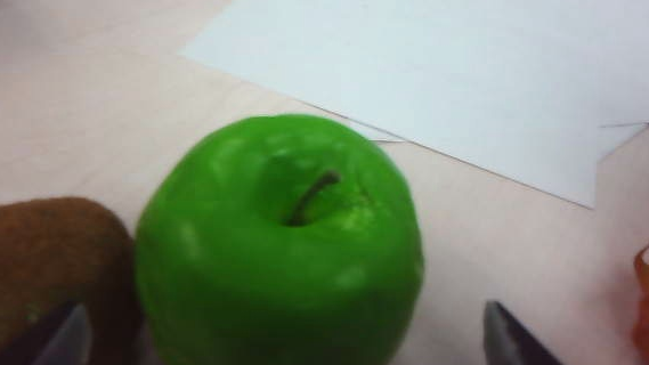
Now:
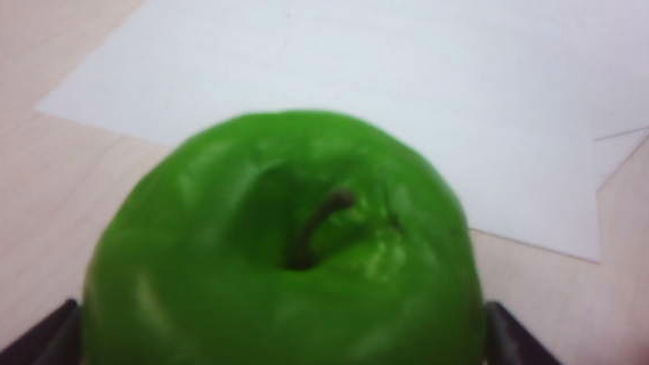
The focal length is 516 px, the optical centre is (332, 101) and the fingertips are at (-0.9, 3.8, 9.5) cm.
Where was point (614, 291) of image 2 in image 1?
[601, 229]
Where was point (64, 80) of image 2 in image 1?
[196, 35]
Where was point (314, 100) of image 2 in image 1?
[382, 74]
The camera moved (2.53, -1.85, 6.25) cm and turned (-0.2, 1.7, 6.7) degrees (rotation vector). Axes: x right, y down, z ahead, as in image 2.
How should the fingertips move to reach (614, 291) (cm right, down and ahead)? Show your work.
Match in image 1: (601, 229)
Lens distortion: small
Corrected for the turn = (601, 229) rotated by (0.2, -1.7, -6.7) degrees = (594, 194)
Shift in y = 194 − 291 = -97 px
Pixels from centre = 194 − 101 = 93 px
Depth = (focal length × move down − pixels from centre × move ahead) / shift = (516 × (-1.85) − 93 × 6.25) / (-97) = (-954.6 − 581.25) / (-97) = -1535.85 / (-97) = 15.8 cm
Right of the camera = (x − centre x) × depth / focal length = (614 − 332) × 15.8 / 516 = 8.6 cm
Down from the camera = (y − centre y) × depth / focal length = (291 − 101) × 15.8 / 516 = 5.8 cm
Offset = (right, down, depth) − fingertips = (8.6, 5.8, 15.8) − (-0.9, 3.8, 9.5) = (9.5, 2.0, 6.3) cm
Would the fingertips close on that exact spot? no
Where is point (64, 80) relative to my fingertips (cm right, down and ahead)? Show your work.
Match in image 1: (196, 35)
Lens distortion: small
Corrected for the turn = (196, 35) rotated by (0.2, -1.7, -6.7) degrees = (173, 50)
Shift in x = 173 − 64 = 109 px
Pixels from centre = 173 − 332 = -159 px
Depth = (focal length × move right − pixels from centre × move ahead) / shift = (516 × 2.53 − (-159) × 6.25) / 109 = (1305.48 − (-993.75)) / 109 = 2299.23 / 109 = 21.1 cm
Right of the camera = (x − centre x) × depth / focal length = (64 − 332) × 21.1 / 516 = -11.0 cm
Down from the camera = (y − centre y) × depth / focal length = (80 − 101) × 21.1 / 516 = -0.9 cm
Offset = (right, down, depth) − fingertips = (-11.0, -0.9, 21.1) − (-0.9, 3.8, 9.5) = (-10.1, -4.7, 11.6) cm
Would the fingertips close on that exact spot? no
